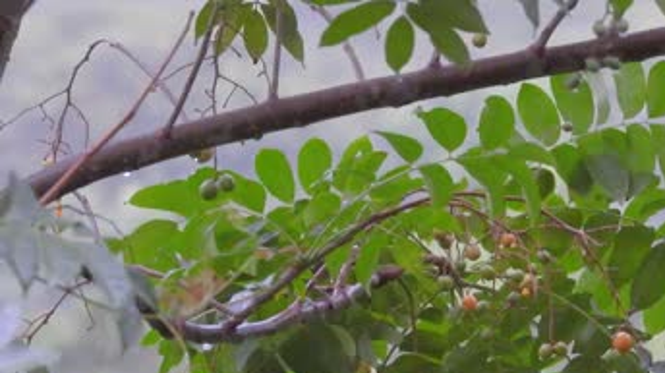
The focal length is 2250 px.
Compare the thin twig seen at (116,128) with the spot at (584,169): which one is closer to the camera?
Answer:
thin twig seen at (116,128)
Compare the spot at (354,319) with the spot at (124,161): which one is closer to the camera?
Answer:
spot at (124,161)
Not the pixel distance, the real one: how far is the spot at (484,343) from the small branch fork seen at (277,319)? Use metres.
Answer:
0.22
